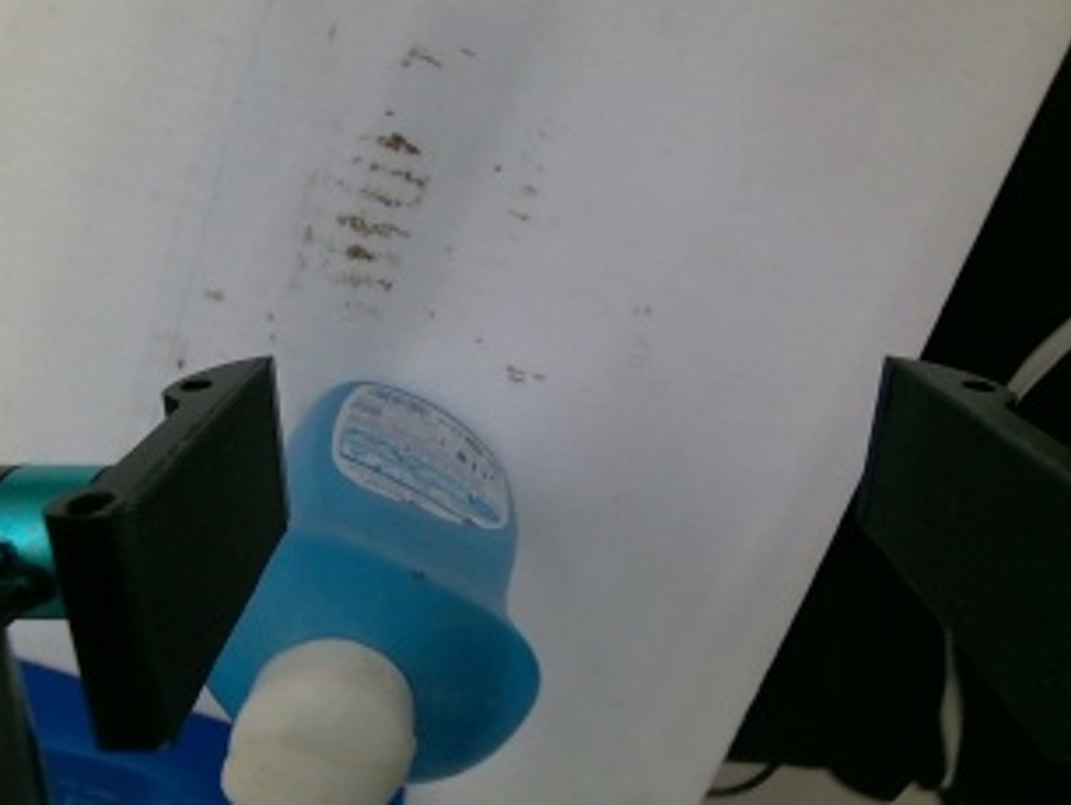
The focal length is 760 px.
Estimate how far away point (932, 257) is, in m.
0.32
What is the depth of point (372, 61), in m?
0.29
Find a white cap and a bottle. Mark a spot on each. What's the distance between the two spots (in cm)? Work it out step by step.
White cap: at (323, 726), depth ≈ 13.5 cm
Bottle: at (376, 673), depth ≈ 14.6 cm
Offset in the image plane ≈ 0.9 cm
Depth offset = 14.6 − 13.5 = 1.1 cm
Straight-line distance = √(offset in the image plane² + depth offset²) = √(0.9² + 1.1²) = 1.4 cm
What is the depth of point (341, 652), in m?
0.15
